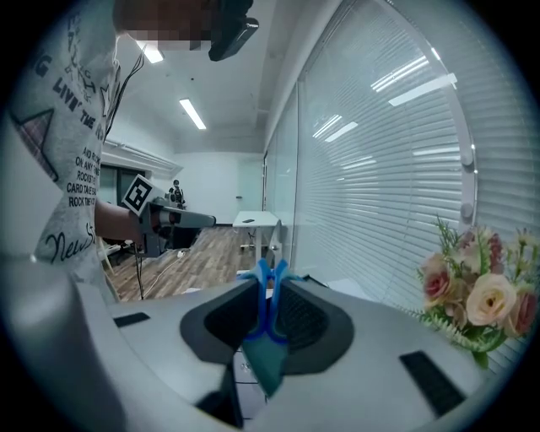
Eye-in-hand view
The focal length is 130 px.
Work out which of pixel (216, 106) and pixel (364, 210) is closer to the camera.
pixel (364, 210)

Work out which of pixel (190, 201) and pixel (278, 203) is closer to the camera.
pixel (278, 203)

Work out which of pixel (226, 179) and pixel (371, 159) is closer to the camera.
pixel (371, 159)

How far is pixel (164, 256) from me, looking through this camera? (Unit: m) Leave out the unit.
1.96

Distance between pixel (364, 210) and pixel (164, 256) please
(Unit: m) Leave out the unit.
2.95

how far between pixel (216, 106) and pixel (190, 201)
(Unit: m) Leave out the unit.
3.10

